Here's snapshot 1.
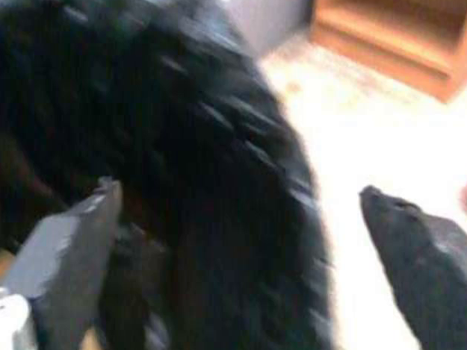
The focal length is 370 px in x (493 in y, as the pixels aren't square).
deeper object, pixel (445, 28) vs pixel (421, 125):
Pixel (445, 28)
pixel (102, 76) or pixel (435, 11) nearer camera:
Pixel (102, 76)
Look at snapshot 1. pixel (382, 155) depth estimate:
777 mm
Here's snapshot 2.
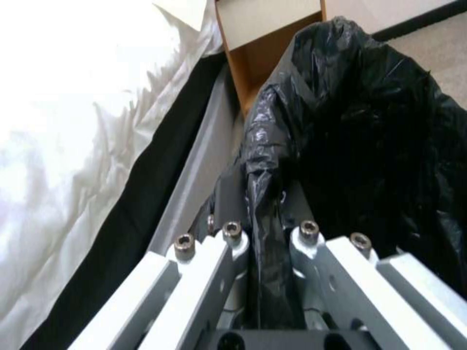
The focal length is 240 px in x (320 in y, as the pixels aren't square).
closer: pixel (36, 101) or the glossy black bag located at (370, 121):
The glossy black bag located at (370, 121)
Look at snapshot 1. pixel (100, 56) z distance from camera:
195 mm
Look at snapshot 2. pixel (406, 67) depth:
152 mm
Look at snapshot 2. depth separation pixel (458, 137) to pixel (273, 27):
758 mm
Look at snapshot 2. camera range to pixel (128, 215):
491 mm
